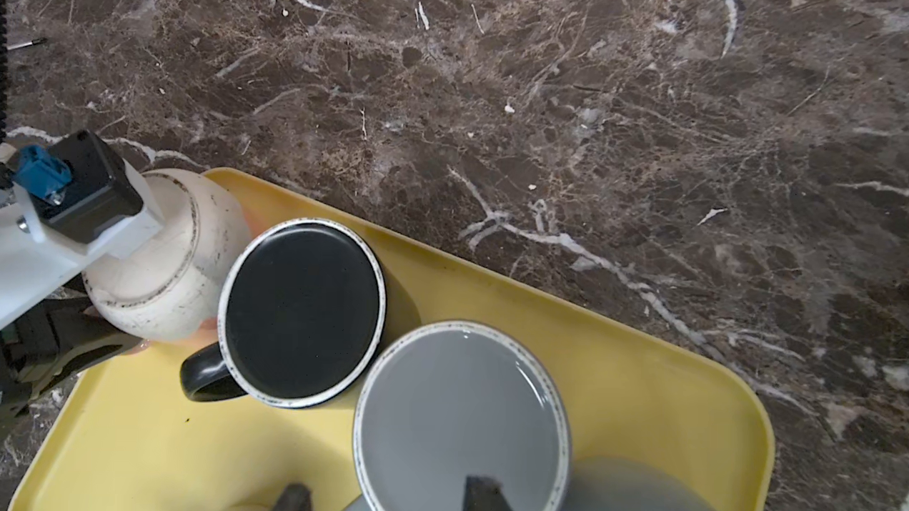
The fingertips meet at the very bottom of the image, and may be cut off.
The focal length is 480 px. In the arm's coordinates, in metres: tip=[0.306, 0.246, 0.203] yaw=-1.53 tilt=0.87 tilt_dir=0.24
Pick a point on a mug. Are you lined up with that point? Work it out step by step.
Mug: at (458, 407)
Where the gripper would land if it went straight down: (435, 474)
Offset right in the picture ~ 0.009 m
Offset up in the picture ~ 0.020 m
Picture right, in the arm's axes = (cos(yaw), sin(yaw)) = (cos(-1.53), sin(-1.53)) = (0.041, -0.999)
Picture up, in the arm's axes = (-sin(yaw), cos(yaw)) = (0.999, 0.041)
Move = offset right * picture right + offset up * picture up = 0.009 * (0.041, -0.999) + 0.020 * (0.999, 0.041) = (0.020, -0.008) m
New position = tip + move = (0.306, 0.246) + (0.020, -0.008) = (0.326, 0.238) m
Length of the move = sqrt(0.020**2 + (-0.008)**2) = 0.022 m
Lined up (within 0.02 m)? 0.022 >= 0.02, so no
